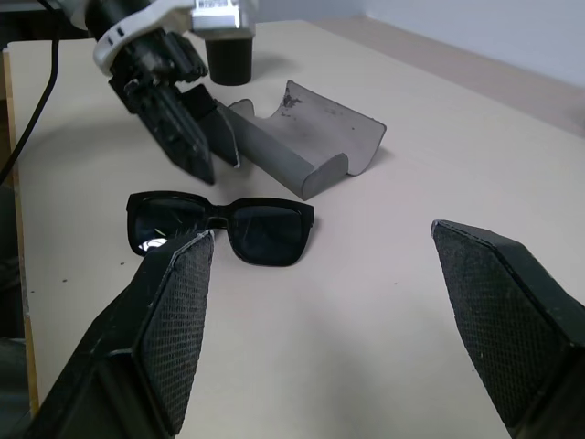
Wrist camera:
(1) How much deeper does pixel (x=224, y=215) sit in the image than pixel (x=382, y=373)? A rough figure will do.
Solution: 70mm
(2) What distance is there between pixel (x=224, y=215) and pixel (x=162, y=382)? A rough figure will do.
Solution: 206mm
(3) Is pixel (x=503, y=397) further away from the camera than pixel (x=353, y=352)?
Solution: no
(4) Please tell me the depth of pixel (x=117, y=210) as seen from the camera. A rough figure will do.
Solution: 291mm
(5) For this photo, is pixel (x=162, y=382) or pixel (x=289, y=188) closer to the camera?
Solution: pixel (x=162, y=382)
(6) Give an estimate of the distance between pixel (x=382, y=373) and pixel (x=289, y=188). A rough figure will do.
Solution: 174mm
